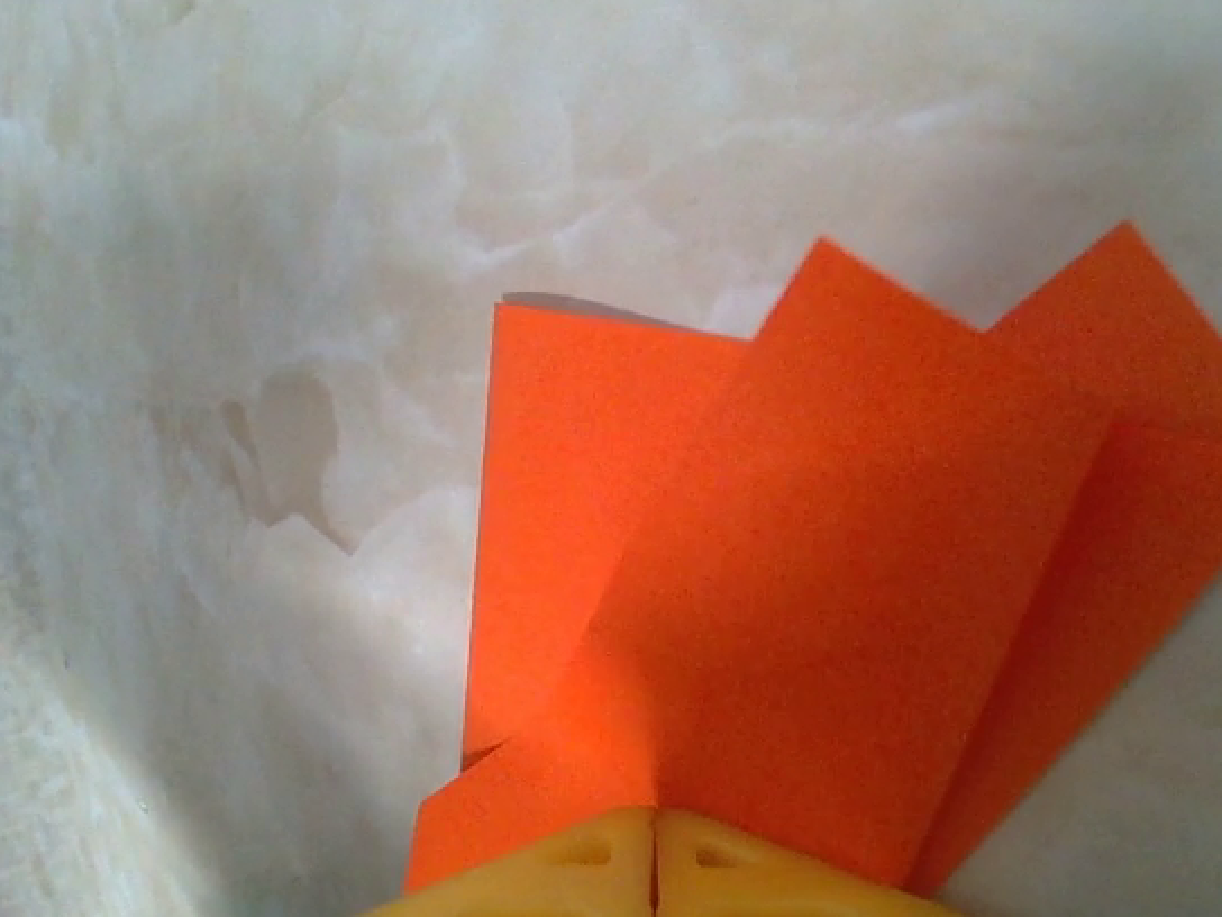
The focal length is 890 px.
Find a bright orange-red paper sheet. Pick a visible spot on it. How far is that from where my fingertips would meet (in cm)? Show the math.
Where the fingertips would meet: pixel (666, 851), depth ≈ 9.3 cm
Bright orange-red paper sheet: pixel (818, 576), depth ≈ 7.2 cm
Forward = object depth - fingertip depth = 7.2 - 9.3 = -2.1 cm
Right of the fingertips ≈ 1.2 cm
Down from the fingertips ≈ -3.1 cm
Straight-line distance = √(forward² + right² + down²) = √((-2.1)² + 1.2² + (-3.1)²) = 3.9 cm
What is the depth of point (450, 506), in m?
0.114
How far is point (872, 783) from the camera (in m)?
0.072
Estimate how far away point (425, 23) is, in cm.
10.5
